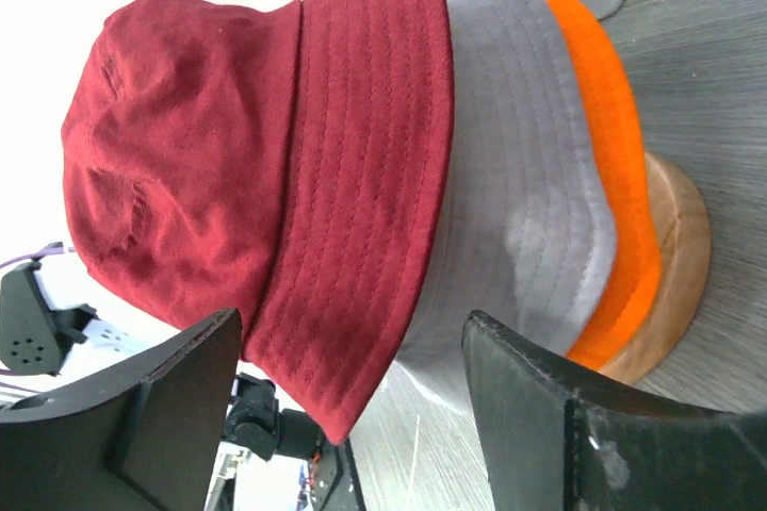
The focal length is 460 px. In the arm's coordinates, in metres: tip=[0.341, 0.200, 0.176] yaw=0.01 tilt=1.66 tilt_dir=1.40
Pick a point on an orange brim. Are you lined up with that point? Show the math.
Orange brim: pixel (627, 298)
Spot straight below the gripper: (386, 329)
Gap right in the image ≈ 0.042 m
Gap up in the image ≈ 0.009 m
Image right, in the arm's axes = (cos(yaw), sin(yaw)) = (cos(0.01), sin(0.01)) = (1.000, 0.010)
Image up, in the arm's axes = (-sin(yaw), cos(yaw)) = (-0.010, 1.000)
Move = gap right * image right + gap up * image up = 0.042 * (1.000, 0.010) + 0.009 * (-0.010, 1.000) = (0.042, 0.009) m
Goal = tip + move = (0.341, 0.200) + (0.042, 0.009) = (0.383, 0.209) m
Distance to move = sqrt(0.042^2 + 0.009^2) = 0.043 m
Lined up (within 0.02 m)? 0.043 >= 0.02, so no
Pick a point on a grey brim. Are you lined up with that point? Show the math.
Grey brim: pixel (524, 249)
Spot straight below the gripper: (386, 329)
Gap right in the image ≈ 0.038 m
Gap up in the image ≈ 0.018 m
Image right, in the arm's axes = (cos(yaw), sin(yaw)) = (cos(0.01), sin(0.01)) = (1.000, 0.010)
Image up, in the arm's axes = (-sin(yaw), cos(yaw)) = (-0.010, 1.000)
Move = gap right * image right + gap up * image up = 0.038 * (1.000, 0.010) + 0.018 * (-0.010, 1.000) = (0.038, 0.018) m
Goal = tip + move = (0.341, 0.200) + (0.038, 0.018) = (0.379, 0.218) m
Distance to move = sqrt(0.038^2 + 0.018^2) = 0.042 m
Lined up (within 0.02 m)? 0.042 >= 0.02, so no
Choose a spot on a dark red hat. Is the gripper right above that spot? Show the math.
Dark red hat: pixel (258, 125)
Spot straight below the gripper: (386, 329)
Gap right in the image ≈ 0.025 m (as if seen from straight overhead; perspective puts the point's pixel left of the landing spot)
Gap up in the image ≈ 0.053 m
Image right, in the arm's axes = (cos(yaw), sin(yaw)) = (cos(0.01), sin(0.01)) = (1.000, 0.010)
Image up, in the arm's axes = (-sin(yaw), cos(yaw)) = (-0.010, 1.000)
Move = gap right * image right + gap up * image up = 0.025 * (1.000, 0.010) + 0.053 * (-0.010, 1.000) = (0.024, 0.053) m
Goal = tip + move = (0.341, 0.200) + (0.024, 0.053) = (0.365, 0.253) m
Distance to move = sqrt(0.024^2 + 0.053^2) = 0.058 m
Lined up (within 0.02 m)? 0.058 >= 0.02, so no
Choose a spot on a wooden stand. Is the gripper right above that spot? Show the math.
Wooden stand: pixel (678, 204)
Spot straight below the gripper: (386, 329)
Gap right in the image ≈ 0.063 m
Gap up in the image ≈ 0.078 m
Image right, in the arm's axes = (cos(yaw), sin(yaw)) = (cos(0.01), sin(0.01)) = (1.000, 0.010)
Image up, in the arm's axes = (-sin(yaw), cos(yaw)) = (-0.010, 1.000)
Move = gap right * image right + gap up * image up = 0.063 * (1.000, 0.010) + 0.078 * (-0.010, 1.000) = (0.062, 0.079) m
Goal = tip + move = (0.341, 0.200) + (0.062, 0.079) = (0.403, 0.279) m
Distance to move = sqrt(0.062^2 + 0.079^2) = 0.100 m
Lined up (within 0.02 m)? 0.100 >= 0.02, so no
